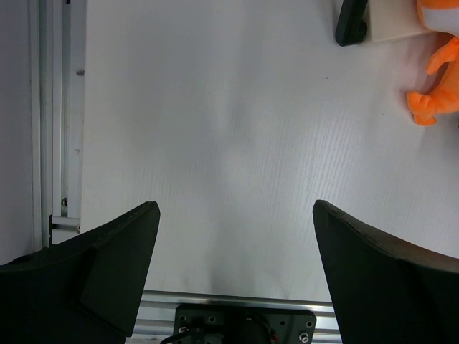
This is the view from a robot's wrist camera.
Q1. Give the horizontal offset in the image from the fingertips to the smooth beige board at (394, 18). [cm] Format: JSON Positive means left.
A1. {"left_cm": -16.8}

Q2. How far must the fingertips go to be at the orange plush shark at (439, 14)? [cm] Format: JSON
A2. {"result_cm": 30.0}

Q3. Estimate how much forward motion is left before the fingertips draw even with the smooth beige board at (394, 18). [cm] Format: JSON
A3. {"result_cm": 23.4}

